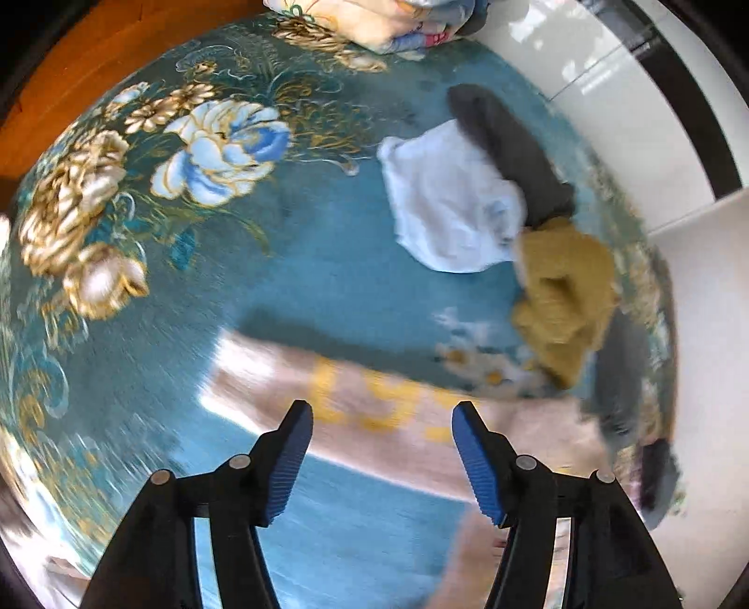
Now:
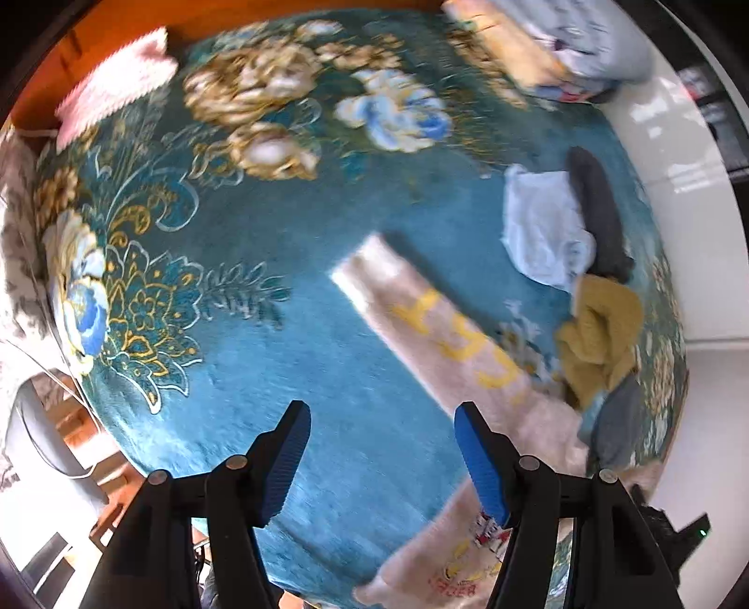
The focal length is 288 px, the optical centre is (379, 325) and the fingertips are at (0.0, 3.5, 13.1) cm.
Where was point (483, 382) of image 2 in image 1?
[436, 438]
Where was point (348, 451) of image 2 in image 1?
[322, 562]
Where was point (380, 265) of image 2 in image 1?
[248, 368]
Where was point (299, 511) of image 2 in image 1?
out of view
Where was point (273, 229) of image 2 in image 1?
[131, 375]
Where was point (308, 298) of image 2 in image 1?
[196, 438]
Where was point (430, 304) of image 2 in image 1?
[328, 383]
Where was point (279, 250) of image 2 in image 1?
[146, 399]
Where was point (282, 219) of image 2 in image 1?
[135, 358]
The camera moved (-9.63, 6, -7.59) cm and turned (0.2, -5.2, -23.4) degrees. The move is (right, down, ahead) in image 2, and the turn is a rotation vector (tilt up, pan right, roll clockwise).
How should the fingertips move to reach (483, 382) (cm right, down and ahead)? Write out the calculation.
Same point in image 1: (436, 438)
Lens distortion: small
Corrected for the turn = (436, 438) rotated by (-0.2, 5.2, 23.4) degrees = (412, 460)
Disparity in y = 460 - 382 = 78 px
Pixels from centre = 460 - 325 = 135 px
Depth = (focal length * move down - pixels from centre * move ahead) / disparity = (288 * 6 - 135 * (-7.59)) / 78 = (1728 - (-1024.65)) / 78 = 2752.65 / 78 = 35.3 cm
Right of the camera ≈ 13.6 cm
Down from the camera ≈ 7.5 cm
Offset = (right, down, depth) - fingertips = (13.6, 7.5, 35.3) - (0.0, 3.5, 13.1) = (13.6, 4.0, 22.2) cm
Between the fingers? no
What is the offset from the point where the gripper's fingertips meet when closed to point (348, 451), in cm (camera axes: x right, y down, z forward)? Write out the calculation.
Same point in image 1: (322, 562)
Lens distortion: too large to triangulate
Estimated depth ≈ 30.3 cm
Right of the camera ≈ -3.5 cm
Down from the camera ≈ 14.3 cm
Offset = (right, down, depth) - fingertips = (-3.5, 14.3, 30.3) - (0.0, 3.5, 13.1) = (-3.5, 10.8, 17.2) cm
Between the fingers? no
